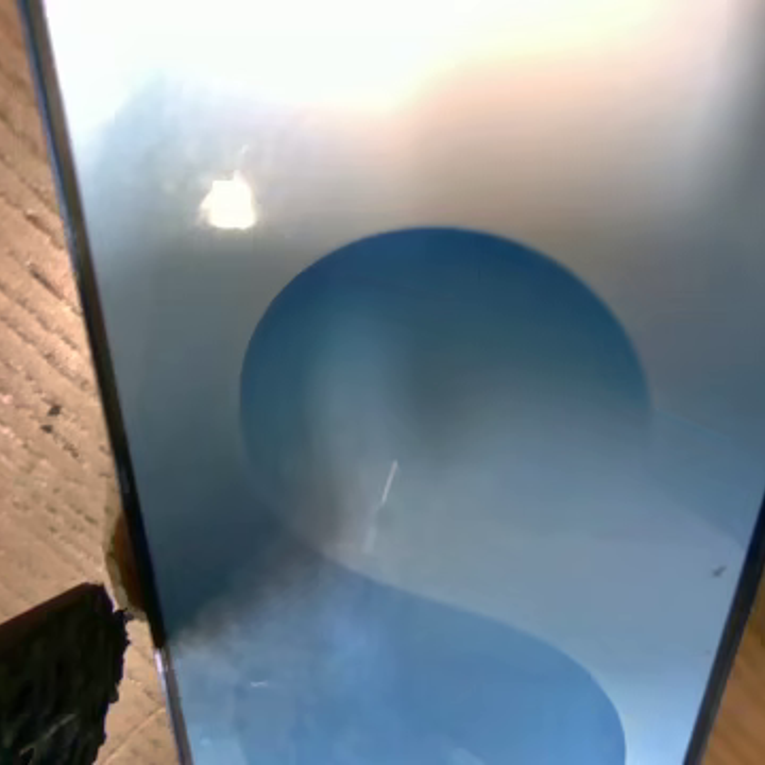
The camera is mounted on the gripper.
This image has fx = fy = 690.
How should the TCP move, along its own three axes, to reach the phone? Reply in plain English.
0.1 inches right, 2.2 inches up and 0.2 inches back to get there.
